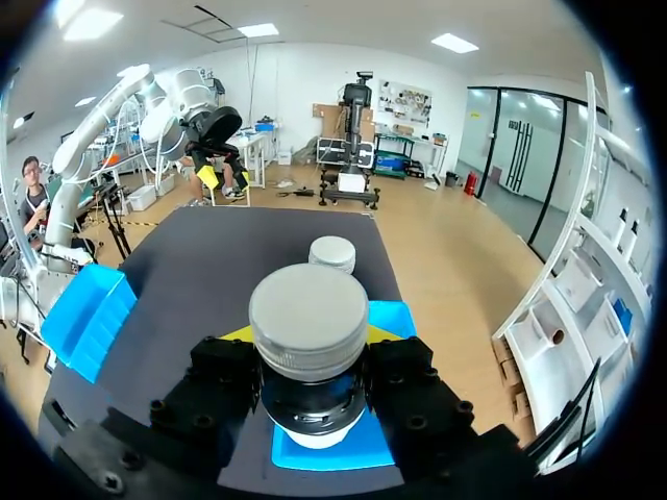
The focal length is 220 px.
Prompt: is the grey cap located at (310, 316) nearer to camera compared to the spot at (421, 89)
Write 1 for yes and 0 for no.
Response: 1

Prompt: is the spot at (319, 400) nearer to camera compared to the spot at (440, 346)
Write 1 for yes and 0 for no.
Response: 1

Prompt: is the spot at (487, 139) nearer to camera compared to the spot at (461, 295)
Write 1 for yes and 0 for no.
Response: 0

